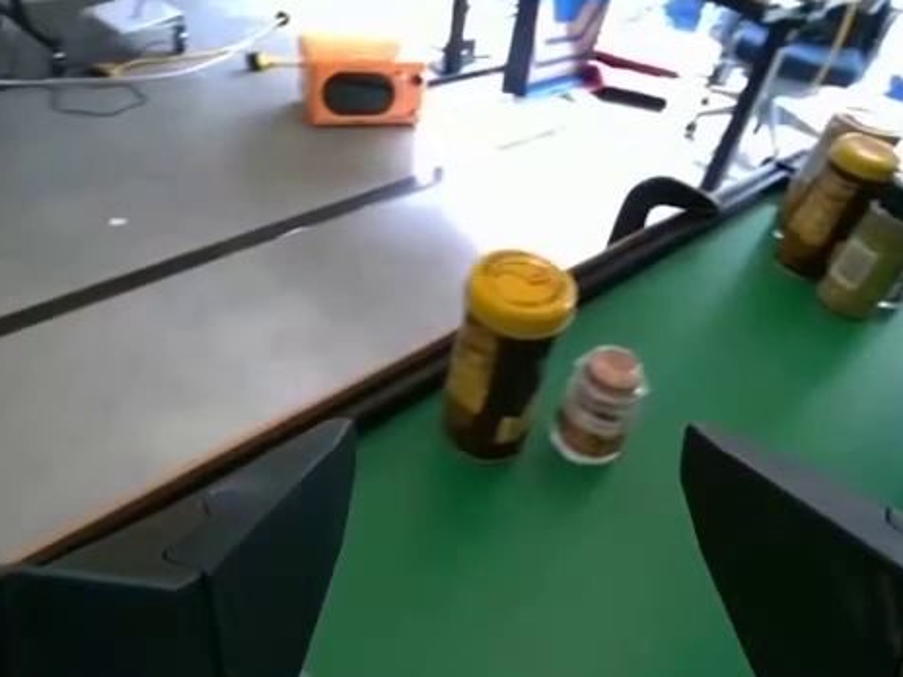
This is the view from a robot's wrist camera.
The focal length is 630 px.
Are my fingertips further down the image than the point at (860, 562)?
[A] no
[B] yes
A
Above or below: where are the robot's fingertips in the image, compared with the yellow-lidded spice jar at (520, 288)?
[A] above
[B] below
B
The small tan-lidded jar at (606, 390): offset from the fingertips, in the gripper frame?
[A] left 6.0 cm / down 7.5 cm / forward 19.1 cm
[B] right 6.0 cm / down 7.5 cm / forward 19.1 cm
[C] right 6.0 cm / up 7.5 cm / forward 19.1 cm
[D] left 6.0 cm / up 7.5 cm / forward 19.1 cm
B
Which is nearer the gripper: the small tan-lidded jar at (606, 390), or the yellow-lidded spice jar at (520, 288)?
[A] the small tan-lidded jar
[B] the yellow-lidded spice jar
B
